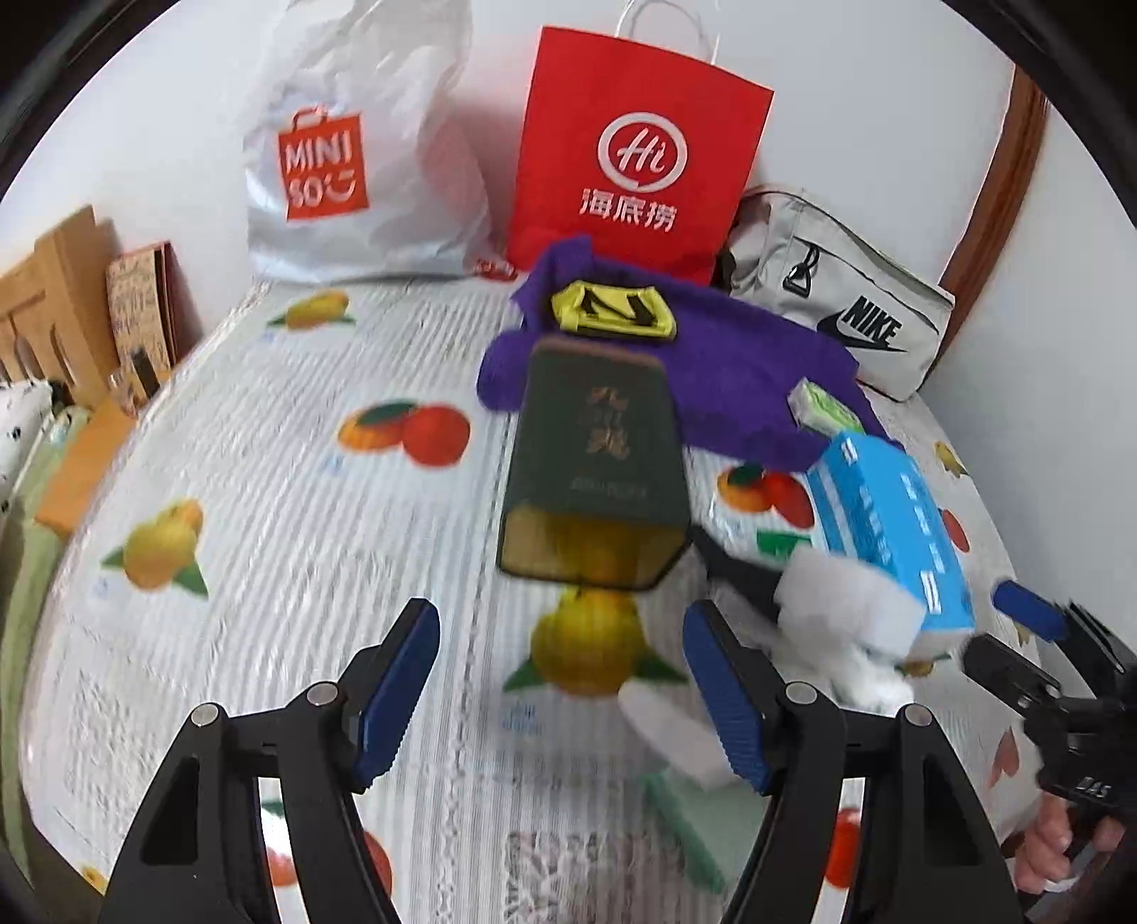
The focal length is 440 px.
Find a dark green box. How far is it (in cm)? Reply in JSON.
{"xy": [594, 463], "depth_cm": 18.1}
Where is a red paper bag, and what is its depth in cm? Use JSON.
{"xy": [633, 150], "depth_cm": 31.1}
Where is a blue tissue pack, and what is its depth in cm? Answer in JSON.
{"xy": [889, 519], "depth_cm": 21.2}
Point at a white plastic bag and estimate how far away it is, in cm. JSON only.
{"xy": [356, 150], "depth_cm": 22.8}
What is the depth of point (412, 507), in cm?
22.3
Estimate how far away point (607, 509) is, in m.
0.168
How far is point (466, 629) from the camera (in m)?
0.189
